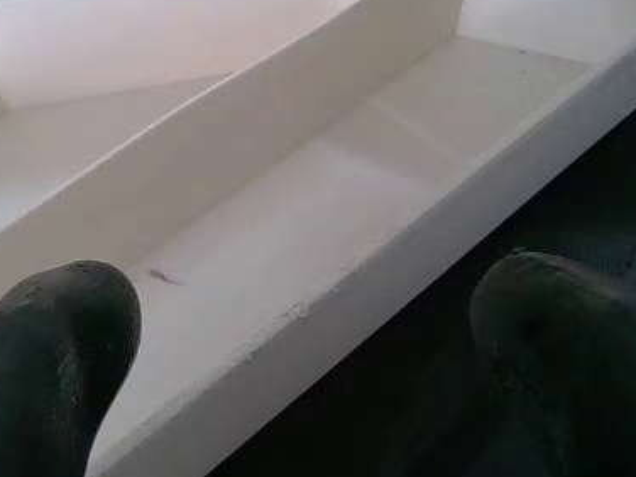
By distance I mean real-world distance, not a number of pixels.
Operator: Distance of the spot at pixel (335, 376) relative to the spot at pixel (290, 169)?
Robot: 2.3 inches
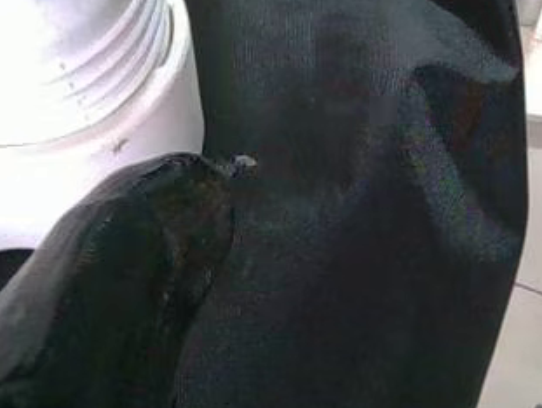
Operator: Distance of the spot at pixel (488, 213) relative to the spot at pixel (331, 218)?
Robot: 1.6 inches
